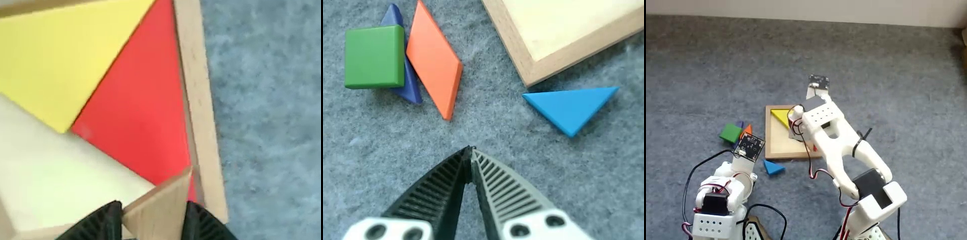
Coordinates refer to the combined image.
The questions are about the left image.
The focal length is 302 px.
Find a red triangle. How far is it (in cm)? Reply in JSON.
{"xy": [133, 117], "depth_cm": 12.5}
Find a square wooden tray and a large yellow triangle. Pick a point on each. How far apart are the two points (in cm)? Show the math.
Square wooden tray: pixel (199, 108), depth ≈ 12.2 cm
Large yellow triangle: pixel (45, 56), depth ≈ 12.0 cm
Gap across the image ≈ 6.4 cm
Depth gap = 12.2 - 12.0 = 0.2 cm
Straight-line distance = √(gap across the image² + depth gap²) = √(6.4² + 0.2²) = 6.4 cm
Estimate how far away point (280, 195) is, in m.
0.141
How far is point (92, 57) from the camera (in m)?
0.119
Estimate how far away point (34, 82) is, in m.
0.124
